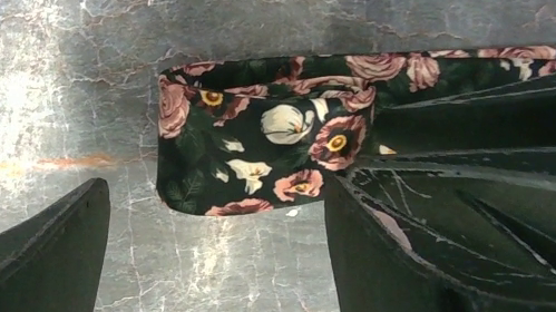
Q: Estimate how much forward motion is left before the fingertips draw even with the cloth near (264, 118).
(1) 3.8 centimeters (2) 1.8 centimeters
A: 2
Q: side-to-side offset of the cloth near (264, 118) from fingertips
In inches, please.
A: 0.6 inches right
